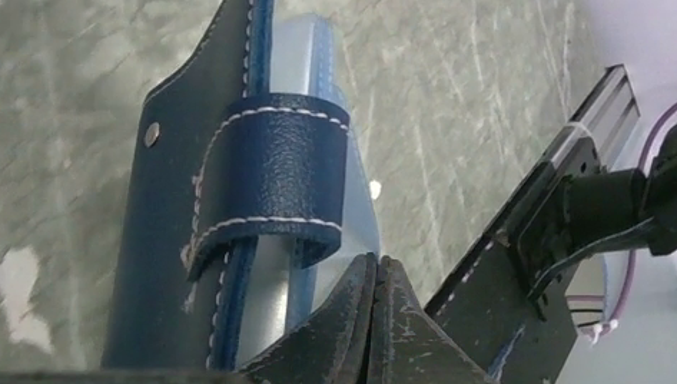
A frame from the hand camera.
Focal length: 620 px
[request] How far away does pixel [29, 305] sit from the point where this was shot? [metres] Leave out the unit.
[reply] 0.199
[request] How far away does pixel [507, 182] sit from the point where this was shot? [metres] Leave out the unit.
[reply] 0.435
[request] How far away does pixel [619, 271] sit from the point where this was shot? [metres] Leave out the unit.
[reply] 0.568
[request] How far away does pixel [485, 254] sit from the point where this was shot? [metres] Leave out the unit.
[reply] 0.399
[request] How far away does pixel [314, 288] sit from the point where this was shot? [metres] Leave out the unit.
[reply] 0.127
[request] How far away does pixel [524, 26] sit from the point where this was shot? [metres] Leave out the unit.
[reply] 0.502
